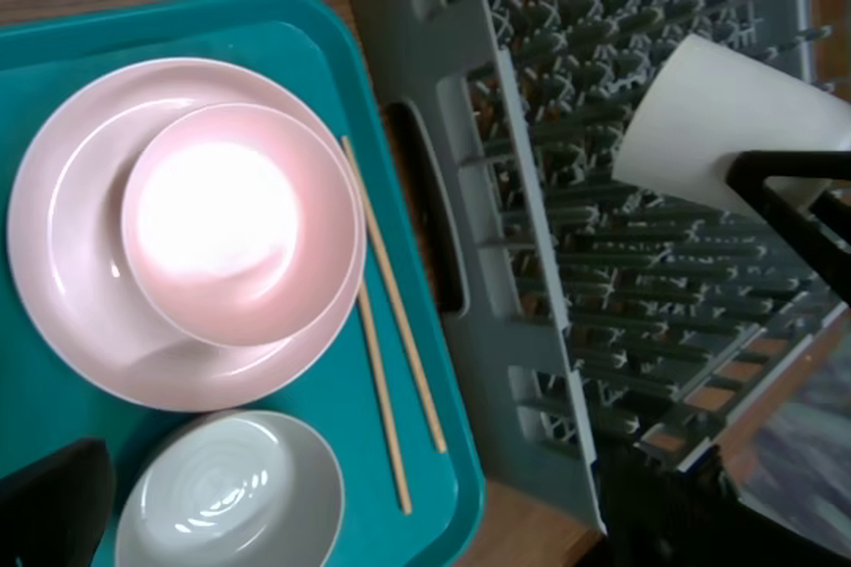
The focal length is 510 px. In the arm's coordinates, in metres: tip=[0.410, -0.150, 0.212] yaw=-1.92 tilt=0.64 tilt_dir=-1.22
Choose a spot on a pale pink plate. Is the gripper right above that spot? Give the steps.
Pale pink plate: at (74, 315)
Where the gripper would land: (164, 325)
Error right in the image ≈ -0.043 m
Error up in the image ≈ 0.008 m
Image right, in the arm's axes = (cos(yaw), sin(yaw)) = (cos(-1.92), sin(-1.92)) = (-0.342, -0.940)
Image up, in the arm's axes = (-sin(yaw), cos(yaw)) = (0.940, -0.342)
Move = error right × image right + error up × image up = -0.043 × (-0.342, -0.940) + 0.008 × (0.940, -0.342) = (0.022, 0.038) m
New position = tip + move = (0.410, -0.150) + (0.022, 0.038) = (0.432, -0.112) m
Distance to move = √(0.022² + 0.038²) = 0.044 m
Lined up (within 0.02 m)? 0.044 ≥ 0.02, so no
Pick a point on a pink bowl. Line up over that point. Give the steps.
Pink bowl: at (240, 221)
Where the gripper would land: (164, 325)
Error right in the image ≈ 0.041 m
Error up in the image ≈ 0.057 m
Image right, in the arm's axes = (cos(yaw), sin(yaw)) = (cos(-1.92), sin(-1.92)) = (-0.342, -0.940)
Image up, in the arm's axes = (-sin(yaw), cos(yaw)) = (0.940, -0.342)
Move = error right × image right + error up × image up = 0.041 × (-0.342, -0.940) + 0.057 × (0.940, -0.342) = (0.040, -0.058) m
New position = tip + move = (0.410, -0.150) + (0.040, -0.058) = (0.450, -0.208) m
Distance to move = √(0.040² + (-0.058)²) = 0.070 m
Lined up to begin with (within 0.02 m)? 0.070 ≥ 0.02, so no
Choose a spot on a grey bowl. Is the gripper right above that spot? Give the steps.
Grey bowl: at (232, 489)
Where the gripper would land: (164, 325)
Error right in the image ≈ 0.038 m
Error up in the image ≈ -0.101 m
Image right, in the arm's axes = (cos(yaw), sin(yaw)) = (cos(-1.92), sin(-1.92)) = (-0.342, -0.940)
Image up, in the arm's axes = (-sin(yaw), cos(yaw)) = (0.940, -0.342)
Move = error right × image right + error up × image up = 0.038 × (-0.342, -0.940) + (-0.101) × (0.940, -0.342) = (-0.108, -0.001) m
New position = tip + move = (0.410, -0.150) + (-0.108, -0.001) = (0.302, -0.151) m
Distance to move = √((-0.108)² + (-0.001)²) = 0.108 m
Lined up (within 0.02 m)? 0.108 ≥ 0.02, so no
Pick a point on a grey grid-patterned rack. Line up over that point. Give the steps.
Grey grid-patterned rack: at (564, 315)
Where the gripper would land: (164, 325)
Error right in the image ≈ 0.208 m
Error up in the image ≈ 0.005 m
Image right, in the arm's axes = (cos(yaw), sin(yaw)) = (cos(-1.92), sin(-1.92)) = (-0.342, -0.940)
Image up, in the arm's axes = (-sin(yaw), cos(yaw)) = (0.940, -0.342)
Move = error right × image right + error up × image up = 0.208 × (-0.342, -0.940) + 0.005 × (0.940, -0.342) = (-0.066, -0.197) m
New position = tip + move = (0.410, -0.150) + (-0.066, -0.197) = (0.344, -0.347) m
Distance to move = √((-0.066)² + (-0.197)²) = 0.208 m
Lined up to begin with (within 0.02 m)? 0.208 ≥ 0.02, so no
